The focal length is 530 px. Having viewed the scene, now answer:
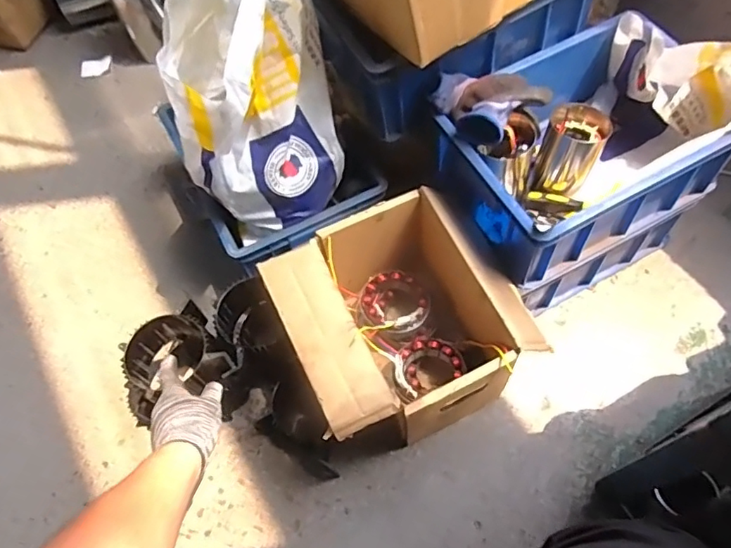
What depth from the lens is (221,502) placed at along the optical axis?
821 millimetres

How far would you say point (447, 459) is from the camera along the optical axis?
0.828 metres

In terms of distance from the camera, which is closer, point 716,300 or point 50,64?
point 716,300

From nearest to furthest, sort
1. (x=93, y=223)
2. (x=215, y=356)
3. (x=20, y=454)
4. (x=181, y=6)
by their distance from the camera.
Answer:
(x=181, y=6) < (x=215, y=356) < (x=20, y=454) < (x=93, y=223)

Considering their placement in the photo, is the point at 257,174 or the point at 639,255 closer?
the point at 257,174

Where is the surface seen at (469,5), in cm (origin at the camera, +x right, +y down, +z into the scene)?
(13.3, -32.8, 69.9)

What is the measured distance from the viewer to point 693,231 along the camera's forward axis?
1019 millimetres

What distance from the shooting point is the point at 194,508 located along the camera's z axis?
2.685 ft

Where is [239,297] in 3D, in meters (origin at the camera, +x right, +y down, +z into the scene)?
(-0.208, 0.044, 0.909)

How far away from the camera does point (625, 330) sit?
915 mm

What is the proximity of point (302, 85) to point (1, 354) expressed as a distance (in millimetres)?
716

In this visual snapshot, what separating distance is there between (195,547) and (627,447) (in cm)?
69.4

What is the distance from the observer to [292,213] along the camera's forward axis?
0.896m

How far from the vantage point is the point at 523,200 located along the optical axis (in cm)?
86.0

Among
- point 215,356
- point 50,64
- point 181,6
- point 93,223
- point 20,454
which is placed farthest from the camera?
point 50,64

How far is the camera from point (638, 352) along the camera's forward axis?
2.925 feet

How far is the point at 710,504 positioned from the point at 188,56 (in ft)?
2.918

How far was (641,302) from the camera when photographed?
3.074 feet

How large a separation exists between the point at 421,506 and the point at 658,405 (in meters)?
0.426

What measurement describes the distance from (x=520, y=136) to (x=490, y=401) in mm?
417

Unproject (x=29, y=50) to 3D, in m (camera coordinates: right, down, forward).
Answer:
(-0.787, -0.517, 1.379)

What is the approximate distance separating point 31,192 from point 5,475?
597mm
